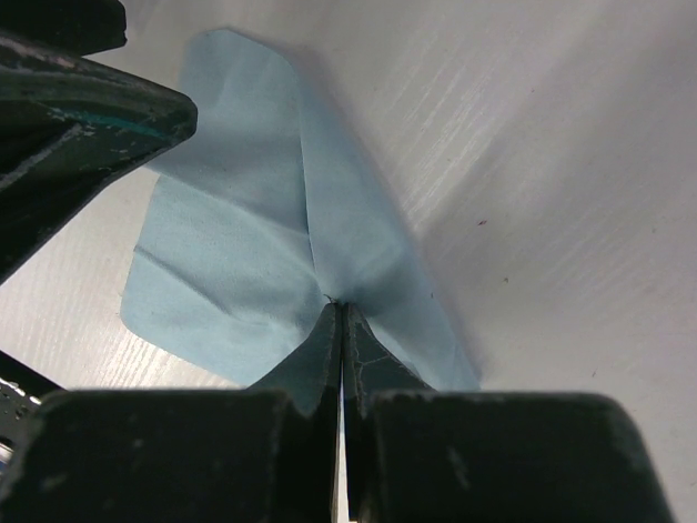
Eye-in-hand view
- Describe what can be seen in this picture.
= A light blue piece of fabric lies creased and partly folded on a pale surface. Dark gripper fingers come in from the bottom edge with their tips at the fabric, and another dark, scuffed object reaches in from the upper left. A few tiny dark specks are scattered on the surface.
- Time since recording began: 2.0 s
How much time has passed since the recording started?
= 2.0 seconds have passed since the recording started.
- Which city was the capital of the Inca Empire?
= Cusco was the capital of the Inca Empire.
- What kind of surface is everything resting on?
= A pale, whitish, smooth surface
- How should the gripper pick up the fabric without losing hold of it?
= Pinch a raised fold firmly between the fingertips and lift it slowly.
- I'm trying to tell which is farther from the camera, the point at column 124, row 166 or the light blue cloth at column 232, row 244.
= light blue cloth at column 232, row 244
